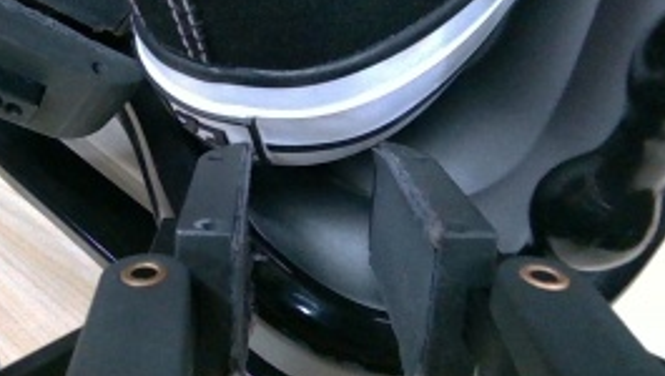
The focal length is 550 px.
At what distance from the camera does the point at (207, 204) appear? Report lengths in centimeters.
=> Looks like 7.5 cm.
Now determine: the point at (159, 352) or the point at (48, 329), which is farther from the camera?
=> The point at (48, 329) sits farther back.
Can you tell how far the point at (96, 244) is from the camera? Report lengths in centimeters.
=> Estimated at 22.6 cm.
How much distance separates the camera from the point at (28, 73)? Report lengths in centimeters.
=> Roughly 10.7 cm.
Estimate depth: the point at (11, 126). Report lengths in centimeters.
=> Roughly 25.3 cm from the viewpoint.
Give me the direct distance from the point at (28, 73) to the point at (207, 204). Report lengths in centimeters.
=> My estimate is 6.3 cm.
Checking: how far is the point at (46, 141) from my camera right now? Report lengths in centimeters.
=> Approximately 25.2 cm.
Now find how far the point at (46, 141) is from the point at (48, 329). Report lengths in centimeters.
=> approx 9.4 cm
